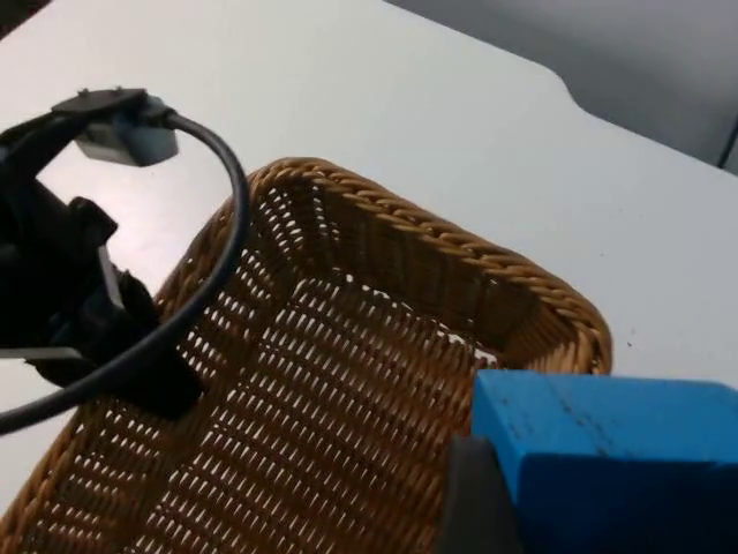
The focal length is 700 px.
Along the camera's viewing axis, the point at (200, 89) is 64 centimeters out.
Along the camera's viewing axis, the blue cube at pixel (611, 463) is 10 centimeters out.
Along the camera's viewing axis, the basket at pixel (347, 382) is 46 centimeters out.
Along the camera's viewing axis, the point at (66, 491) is 37 centimeters out.
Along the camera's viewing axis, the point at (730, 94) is 55 centimeters out.
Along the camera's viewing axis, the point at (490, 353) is 46 centimeters out.
